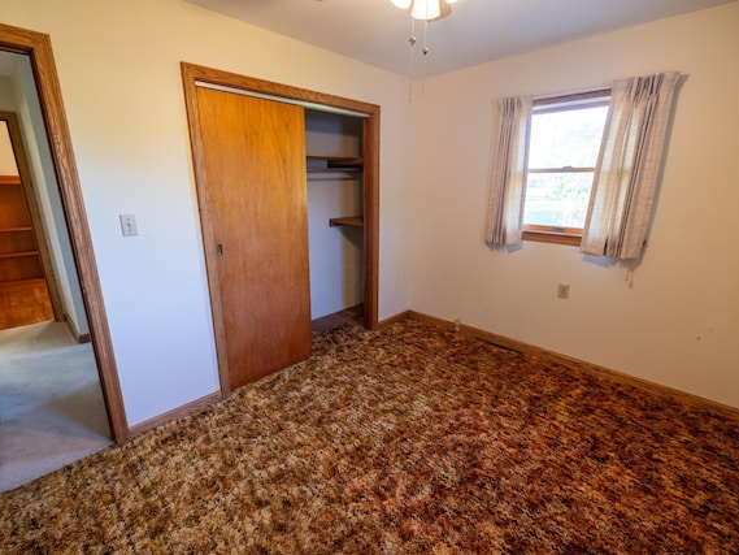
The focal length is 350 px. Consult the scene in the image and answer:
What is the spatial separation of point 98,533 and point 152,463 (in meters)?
0.39

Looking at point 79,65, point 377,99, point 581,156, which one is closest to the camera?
point 79,65

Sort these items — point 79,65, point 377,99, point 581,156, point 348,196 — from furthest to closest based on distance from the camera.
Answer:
point 348,196
point 377,99
point 581,156
point 79,65

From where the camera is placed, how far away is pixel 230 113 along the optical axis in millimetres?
2162

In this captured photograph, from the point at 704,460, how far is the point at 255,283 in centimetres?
285

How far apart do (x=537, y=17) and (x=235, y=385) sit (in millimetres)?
3055

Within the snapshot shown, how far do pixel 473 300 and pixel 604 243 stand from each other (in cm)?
121

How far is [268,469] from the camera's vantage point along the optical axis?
180 centimetres

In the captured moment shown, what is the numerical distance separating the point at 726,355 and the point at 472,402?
1609 mm

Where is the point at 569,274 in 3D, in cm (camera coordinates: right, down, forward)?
(157, -2, 270)

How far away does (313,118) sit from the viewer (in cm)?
329

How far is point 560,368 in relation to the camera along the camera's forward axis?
2774 mm

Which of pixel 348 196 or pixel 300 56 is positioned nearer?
pixel 300 56

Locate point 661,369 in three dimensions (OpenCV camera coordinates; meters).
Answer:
(2.05, 0.65, 2.41)

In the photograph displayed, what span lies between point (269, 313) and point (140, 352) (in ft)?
2.77

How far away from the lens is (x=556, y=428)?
2.09m

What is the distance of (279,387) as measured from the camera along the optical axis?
2.54 meters

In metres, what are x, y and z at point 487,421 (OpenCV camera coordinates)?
(0.74, 0.90, 2.16)

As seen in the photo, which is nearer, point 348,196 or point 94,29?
point 94,29

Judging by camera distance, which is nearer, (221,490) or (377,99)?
(221,490)

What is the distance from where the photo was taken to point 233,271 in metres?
2.36

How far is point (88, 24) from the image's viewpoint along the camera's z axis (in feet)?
5.32

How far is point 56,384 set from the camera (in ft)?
8.65
